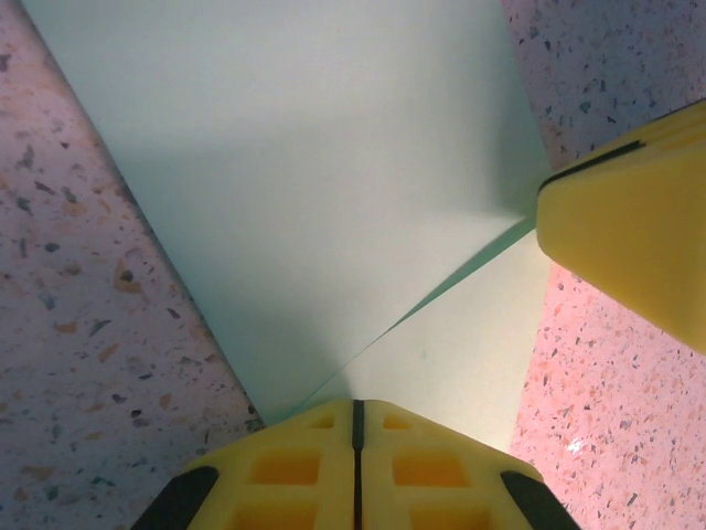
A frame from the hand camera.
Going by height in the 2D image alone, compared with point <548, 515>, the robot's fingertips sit higher.
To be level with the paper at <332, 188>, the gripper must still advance 2.0cm.
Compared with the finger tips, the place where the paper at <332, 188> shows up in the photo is higher.
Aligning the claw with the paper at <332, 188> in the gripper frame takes 0.6cm to the left and 4.6cm up.
